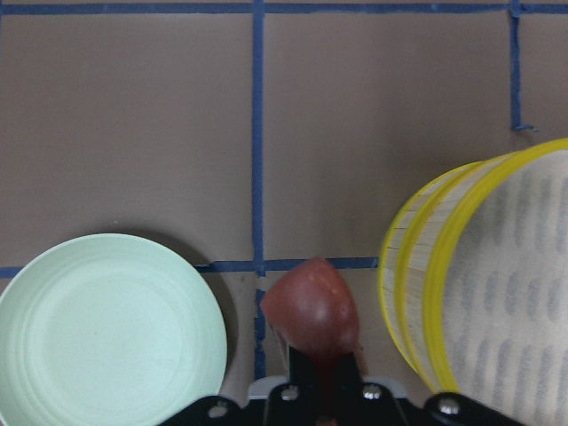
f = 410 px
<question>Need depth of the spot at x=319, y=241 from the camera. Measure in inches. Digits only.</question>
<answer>15.1</answer>
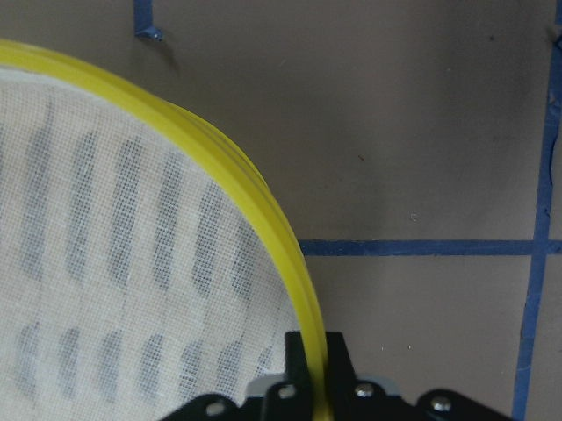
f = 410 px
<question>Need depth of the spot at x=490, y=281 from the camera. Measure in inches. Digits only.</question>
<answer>10.3</answer>
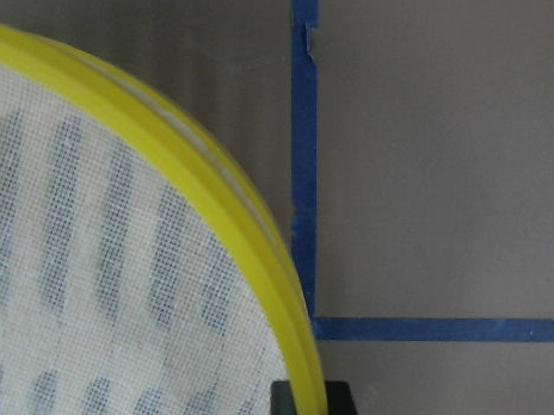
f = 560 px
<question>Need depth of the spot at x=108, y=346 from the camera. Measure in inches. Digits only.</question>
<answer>6.2</answer>
